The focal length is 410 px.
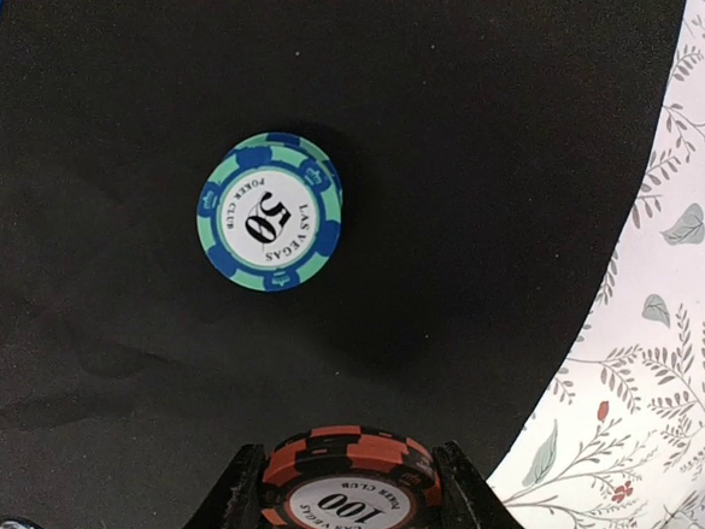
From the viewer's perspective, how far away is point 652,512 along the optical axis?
0.163m

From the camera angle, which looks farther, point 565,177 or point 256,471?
point 565,177

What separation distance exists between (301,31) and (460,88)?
53mm

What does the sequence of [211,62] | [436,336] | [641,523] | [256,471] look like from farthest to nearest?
1. [641,523]
2. [436,336]
3. [211,62]
4. [256,471]

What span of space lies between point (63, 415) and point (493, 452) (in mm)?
167

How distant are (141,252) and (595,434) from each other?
0.625ft

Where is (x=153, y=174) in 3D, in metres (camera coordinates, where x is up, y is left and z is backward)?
(0.028, 0.062, -0.115)

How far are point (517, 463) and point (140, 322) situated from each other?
0.151 metres

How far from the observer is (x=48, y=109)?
0.351 feet

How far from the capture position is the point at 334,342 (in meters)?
0.128

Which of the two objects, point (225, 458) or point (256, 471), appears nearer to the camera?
point (256, 471)

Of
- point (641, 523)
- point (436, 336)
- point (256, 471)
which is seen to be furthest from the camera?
point (641, 523)

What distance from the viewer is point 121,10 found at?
0.104 m

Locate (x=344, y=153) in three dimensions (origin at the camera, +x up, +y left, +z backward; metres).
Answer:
(0.033, 0.002, -0.120)

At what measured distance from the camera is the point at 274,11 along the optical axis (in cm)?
11.0

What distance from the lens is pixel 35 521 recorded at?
0.428 ft

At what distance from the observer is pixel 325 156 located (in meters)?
0.115

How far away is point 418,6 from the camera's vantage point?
0.114m

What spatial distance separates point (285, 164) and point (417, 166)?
1.62 inches

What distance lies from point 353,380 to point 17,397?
5.35 inches

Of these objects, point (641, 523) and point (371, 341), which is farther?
point (641, 523)

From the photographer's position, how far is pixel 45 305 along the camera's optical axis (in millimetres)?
117

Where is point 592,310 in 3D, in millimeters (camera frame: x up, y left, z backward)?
(-18, -90, -136)
